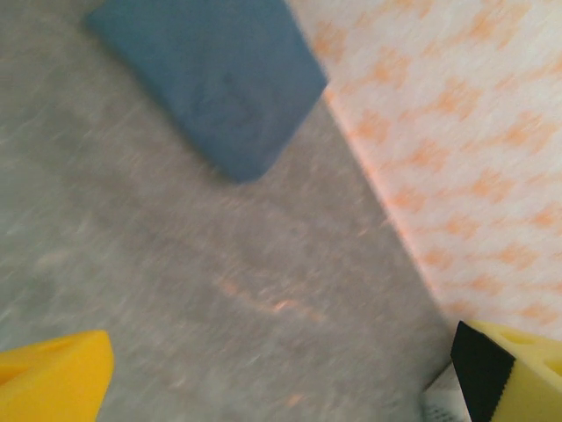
Is the point at x=519, y=205 more distant from the camera than 100 centimeters?
no
what is distance between the point at x=516, y=372 and the point at x=391, y=308
Reply in plain English.
About 53.9 centimeters, straight-line.
Judge whether the point at x=212, y=152 lies more than 20 centimeters away from the camera.
yes
Ranking the point at x=500, y=384 and the point at x=524, y=281 by distance from the camera, which comes out farther? Reply in plain English.
I think the point at x=524, y=281.
Depth estimate for the point at x=222, y=59, please. Reply in plain English.
I'd say 35.1 centimeters.
does the point at x=516, y=372 sit further than 11 centimeters away from the lens
no
